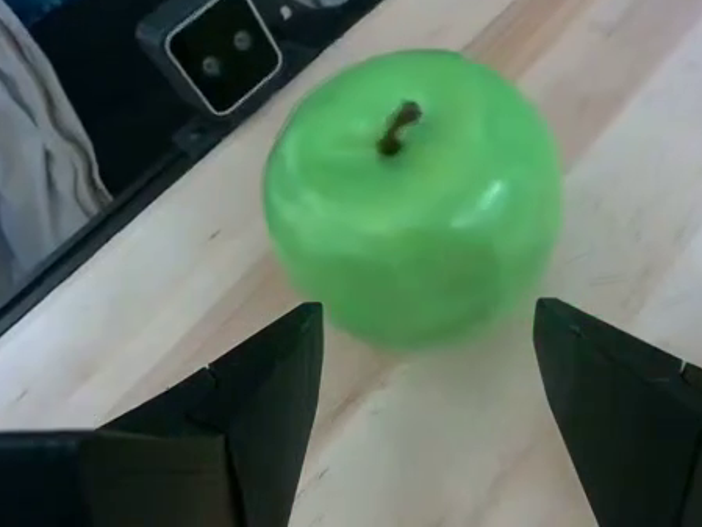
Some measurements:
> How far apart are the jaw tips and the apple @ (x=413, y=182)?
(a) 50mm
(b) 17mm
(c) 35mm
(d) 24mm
c
